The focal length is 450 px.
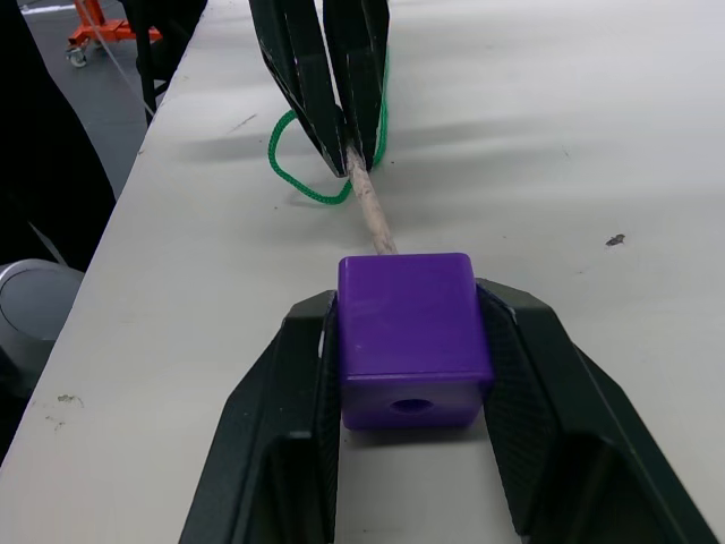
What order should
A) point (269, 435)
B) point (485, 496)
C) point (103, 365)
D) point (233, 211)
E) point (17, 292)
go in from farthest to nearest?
1. point (17, 292)
2. point (233, 211)
3. point (103, 365)
4. point (485, 496)
5. point (269, 435)

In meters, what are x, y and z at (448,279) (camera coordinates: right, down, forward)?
(0.016, 0.002, 0.088)

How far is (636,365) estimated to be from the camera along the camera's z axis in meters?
0.101

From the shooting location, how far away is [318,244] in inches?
5.22

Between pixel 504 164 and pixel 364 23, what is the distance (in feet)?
0.234

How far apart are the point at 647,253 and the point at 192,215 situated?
13.9 centimetres

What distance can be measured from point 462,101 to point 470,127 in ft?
0.065

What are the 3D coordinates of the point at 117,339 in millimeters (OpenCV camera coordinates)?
(-65, 19, 116)

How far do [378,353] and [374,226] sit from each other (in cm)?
4.1

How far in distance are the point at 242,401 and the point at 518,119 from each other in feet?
0.506

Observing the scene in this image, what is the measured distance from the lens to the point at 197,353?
0.366 feet

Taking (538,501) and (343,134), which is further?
(343,134)

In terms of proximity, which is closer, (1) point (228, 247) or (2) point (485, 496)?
(2) point (485, 496)

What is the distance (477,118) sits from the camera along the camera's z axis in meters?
0.175

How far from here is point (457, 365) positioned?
0.252 ft

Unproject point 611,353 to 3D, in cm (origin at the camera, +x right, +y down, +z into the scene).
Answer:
(5.7, 2.0, 10.4)

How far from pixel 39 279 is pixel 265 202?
0.820ft

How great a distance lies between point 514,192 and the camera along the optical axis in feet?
0.475

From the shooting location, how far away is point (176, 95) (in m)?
0.204

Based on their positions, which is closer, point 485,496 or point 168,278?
point 485,496

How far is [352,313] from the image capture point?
0.275ft

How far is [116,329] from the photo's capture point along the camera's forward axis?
11.8cm

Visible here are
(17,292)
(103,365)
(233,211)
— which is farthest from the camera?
(17,292)
